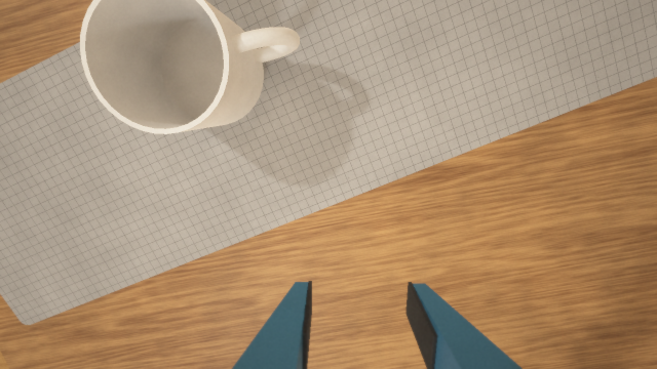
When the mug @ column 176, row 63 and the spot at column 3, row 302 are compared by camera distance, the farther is the spot at column 3, row 302.
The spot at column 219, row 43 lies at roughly 0.25m from the camera.
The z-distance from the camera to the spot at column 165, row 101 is 0.25m.
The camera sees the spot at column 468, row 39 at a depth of 0.25m.
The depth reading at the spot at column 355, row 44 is 0.25m.
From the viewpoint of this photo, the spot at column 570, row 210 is 0.28m away.
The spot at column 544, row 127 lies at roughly 0.26m from the camera.
